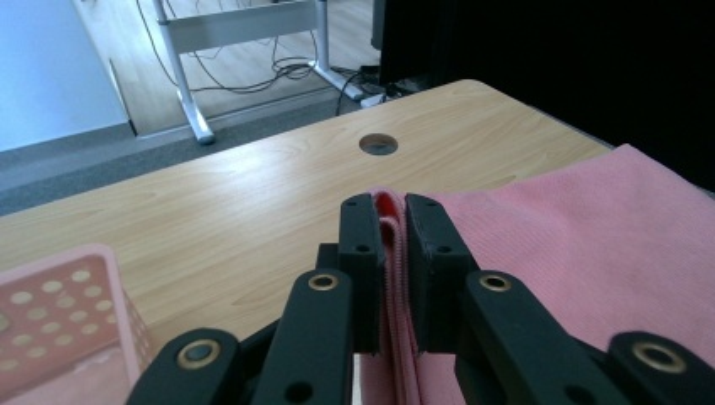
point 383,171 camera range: 0.422 metres
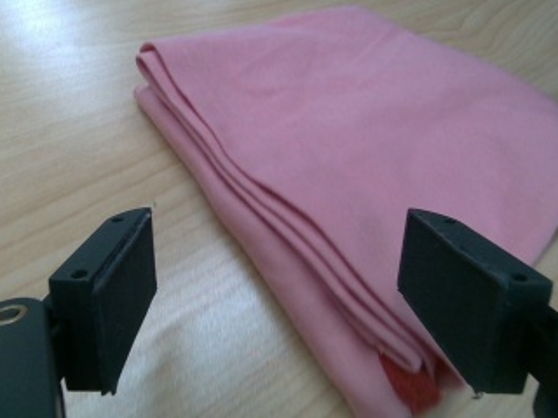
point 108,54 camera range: 0.208 metres
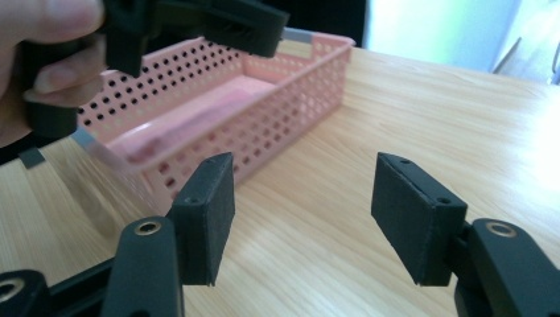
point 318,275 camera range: 0.209 metres
